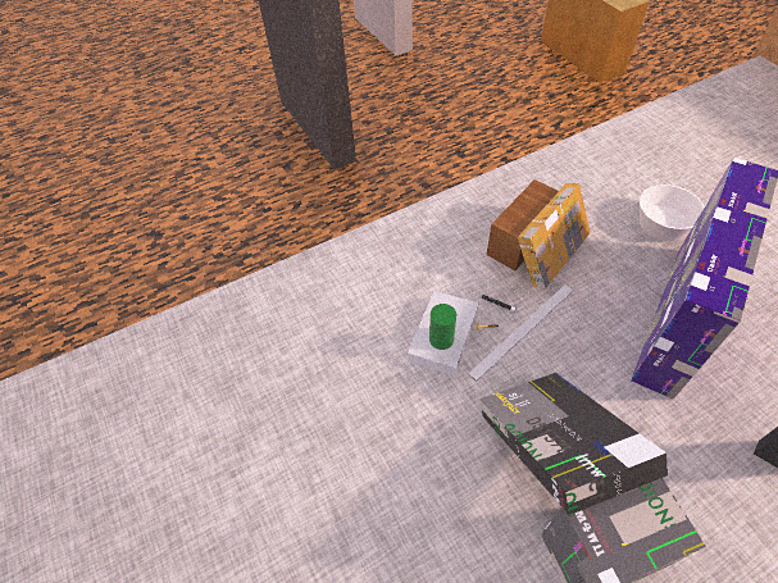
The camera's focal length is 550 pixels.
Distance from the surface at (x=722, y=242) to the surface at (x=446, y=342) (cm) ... 28.2
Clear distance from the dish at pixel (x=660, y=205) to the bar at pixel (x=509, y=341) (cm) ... 14.1
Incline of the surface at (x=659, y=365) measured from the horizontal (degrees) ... 90
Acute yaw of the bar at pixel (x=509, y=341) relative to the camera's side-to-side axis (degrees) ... 43
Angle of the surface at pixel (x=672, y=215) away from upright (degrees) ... 89
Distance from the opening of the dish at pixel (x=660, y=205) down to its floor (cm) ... 2.7
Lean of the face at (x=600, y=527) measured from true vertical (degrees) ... 90
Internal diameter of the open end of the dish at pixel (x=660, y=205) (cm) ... 7.7
